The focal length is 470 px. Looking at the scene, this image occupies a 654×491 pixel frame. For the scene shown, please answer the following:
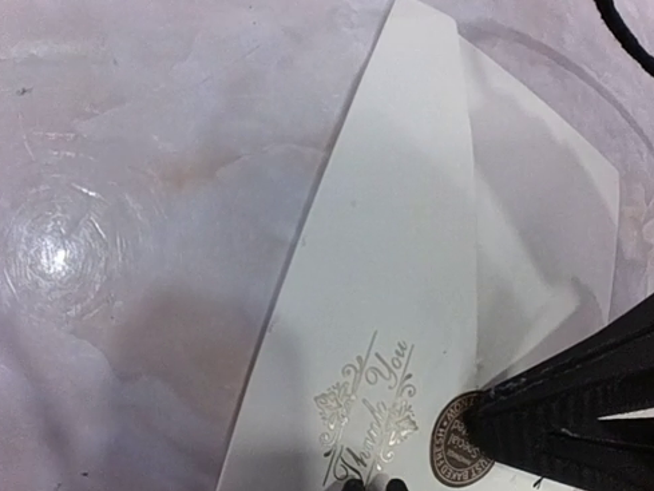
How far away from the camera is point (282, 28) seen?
0.109 metres

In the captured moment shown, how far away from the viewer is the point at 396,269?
108 mm

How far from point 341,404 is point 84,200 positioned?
0.067 meters

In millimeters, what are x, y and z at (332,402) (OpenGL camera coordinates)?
(1, -33, -96)

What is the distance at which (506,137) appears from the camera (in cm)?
13.3

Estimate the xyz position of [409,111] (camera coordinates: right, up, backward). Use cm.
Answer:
(2.1, 3.5, -11.9)

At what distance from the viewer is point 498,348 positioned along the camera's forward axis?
4.60 inches

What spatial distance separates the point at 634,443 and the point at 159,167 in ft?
0.411

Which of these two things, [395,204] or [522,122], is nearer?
[395,204]

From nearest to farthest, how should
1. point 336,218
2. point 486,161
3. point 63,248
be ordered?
point 63,248, point 336,218, point 486,161

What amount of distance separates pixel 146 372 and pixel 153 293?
15 mm

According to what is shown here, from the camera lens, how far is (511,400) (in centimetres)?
9.8

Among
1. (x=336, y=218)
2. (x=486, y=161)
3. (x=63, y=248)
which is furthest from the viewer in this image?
(x=486, y=161)

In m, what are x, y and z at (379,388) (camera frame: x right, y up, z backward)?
(0.011, -0.032, -0.101)

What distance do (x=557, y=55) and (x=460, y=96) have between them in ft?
0.210

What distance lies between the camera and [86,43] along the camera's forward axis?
3.49 inches

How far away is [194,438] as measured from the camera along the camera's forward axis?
8.5 cm

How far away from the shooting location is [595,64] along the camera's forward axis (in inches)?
6.64

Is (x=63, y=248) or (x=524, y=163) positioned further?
(x=524, y=163)

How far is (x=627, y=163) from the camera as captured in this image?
16.5 centimetres

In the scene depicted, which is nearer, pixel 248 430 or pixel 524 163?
pixel 248 430

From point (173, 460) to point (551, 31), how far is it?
189 mm

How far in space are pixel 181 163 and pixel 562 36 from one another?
6.13 inches
